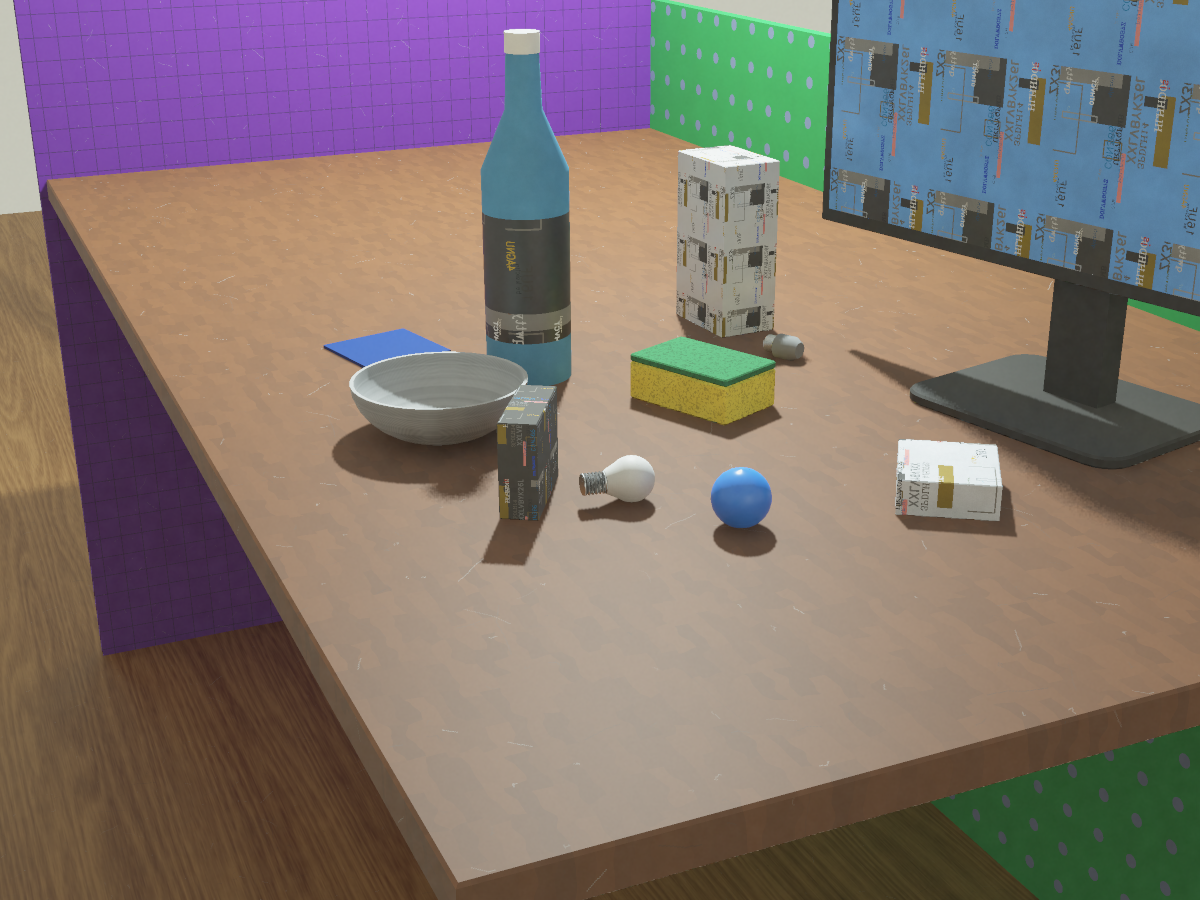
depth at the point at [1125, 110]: 1.21m
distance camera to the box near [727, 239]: 1.49m
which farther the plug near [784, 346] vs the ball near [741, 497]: the plug
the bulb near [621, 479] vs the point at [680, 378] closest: the bulb near [621, 479]
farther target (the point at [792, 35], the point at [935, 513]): the point at [792, 35]
